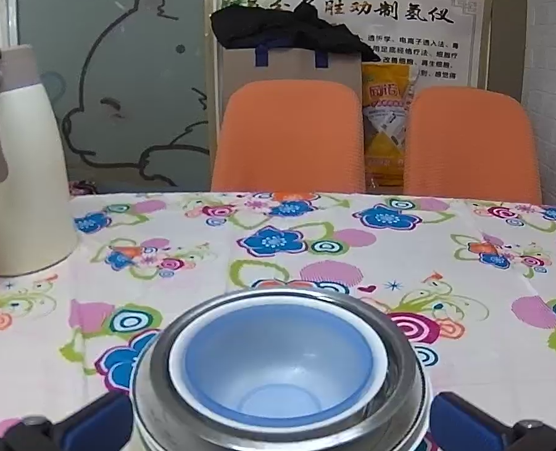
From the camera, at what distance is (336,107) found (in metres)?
1.06

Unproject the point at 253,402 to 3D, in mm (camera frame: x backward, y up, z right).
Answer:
(-259, -105, -15)

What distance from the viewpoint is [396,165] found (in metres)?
1.42

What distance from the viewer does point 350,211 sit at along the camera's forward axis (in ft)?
2.05

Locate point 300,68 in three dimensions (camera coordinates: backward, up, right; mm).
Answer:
(-1313, 468, 65)

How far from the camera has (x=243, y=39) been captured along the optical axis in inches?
51.13

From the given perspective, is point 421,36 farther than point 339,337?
Yes

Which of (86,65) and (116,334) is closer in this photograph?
(116,334)

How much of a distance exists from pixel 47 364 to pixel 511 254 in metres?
0.50

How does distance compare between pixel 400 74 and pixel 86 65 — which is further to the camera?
pixel 86 65

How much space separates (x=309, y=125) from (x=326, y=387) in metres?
0.88

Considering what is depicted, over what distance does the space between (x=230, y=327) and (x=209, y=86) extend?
4.621 feet

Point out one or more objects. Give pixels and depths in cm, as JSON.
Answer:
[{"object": "white thermos jug", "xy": [14, 164], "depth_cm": 42.6}, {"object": "blue bowl", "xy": [273, 367], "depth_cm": 27.6}, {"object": "steel bowl", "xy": [211, 435], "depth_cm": 18.9}]

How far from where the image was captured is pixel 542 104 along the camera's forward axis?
125.6cm

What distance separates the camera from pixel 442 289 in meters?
0.42

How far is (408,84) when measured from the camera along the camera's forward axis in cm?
144.1

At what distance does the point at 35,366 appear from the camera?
1.037ft

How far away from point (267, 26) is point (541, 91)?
2.873 feet
